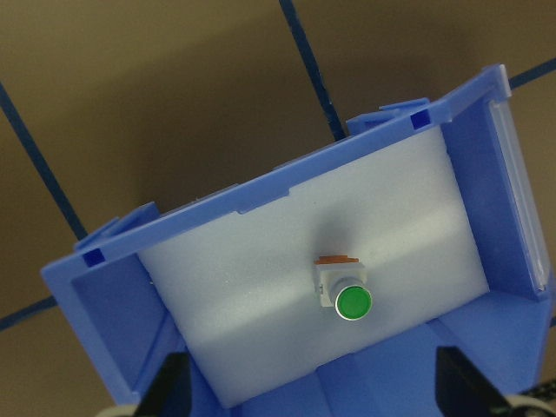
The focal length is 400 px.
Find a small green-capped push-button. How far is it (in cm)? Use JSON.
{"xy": [354, 301], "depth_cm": 33.2}
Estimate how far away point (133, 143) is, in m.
0.35
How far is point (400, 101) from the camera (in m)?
0.37
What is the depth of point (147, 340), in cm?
29.1
